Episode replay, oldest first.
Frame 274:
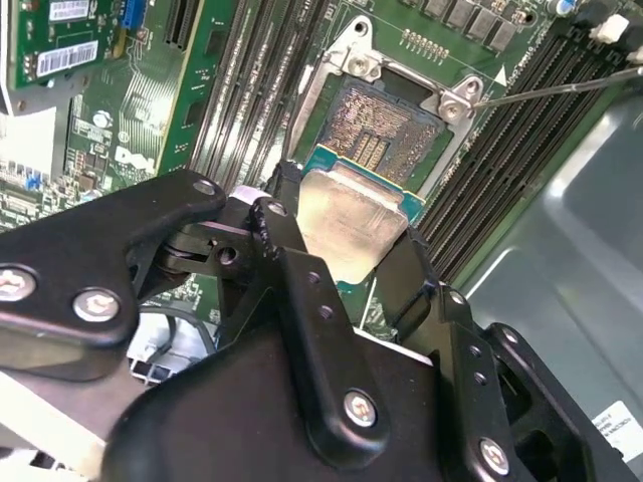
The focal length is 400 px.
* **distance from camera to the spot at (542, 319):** 17.8 centimetres
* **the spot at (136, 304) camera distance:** 6.5 centimetres
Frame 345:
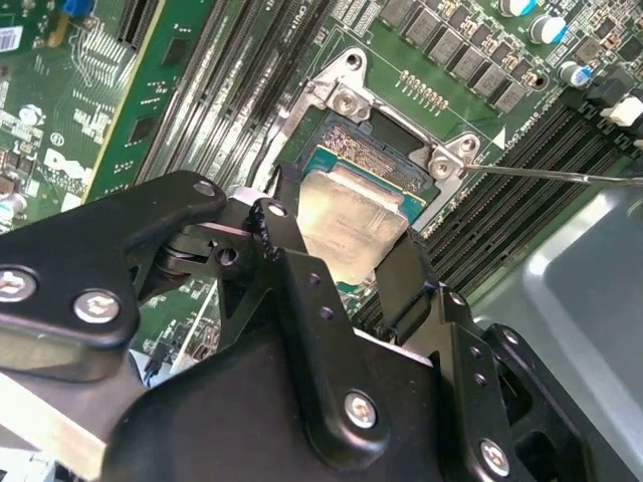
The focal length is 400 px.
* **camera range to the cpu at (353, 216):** 14.3 centimetres
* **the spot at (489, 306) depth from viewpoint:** 19.6 centimetres
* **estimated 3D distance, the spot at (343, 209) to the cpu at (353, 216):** 0.5 centimetres
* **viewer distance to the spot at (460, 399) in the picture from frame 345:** 7.6 centimetres
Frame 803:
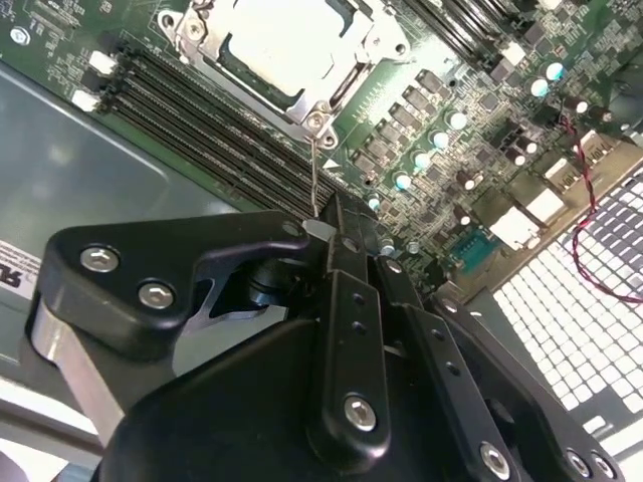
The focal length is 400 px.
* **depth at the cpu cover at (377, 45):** 18.6 centimetres
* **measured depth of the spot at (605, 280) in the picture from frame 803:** 16.9 centimetres
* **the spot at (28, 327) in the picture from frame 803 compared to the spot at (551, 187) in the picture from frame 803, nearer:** the spot at (28, 327) in the picture from frame 803
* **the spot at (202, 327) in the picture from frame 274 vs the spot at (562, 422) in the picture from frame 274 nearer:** the spot at (562, 422) in the picture from frame 274
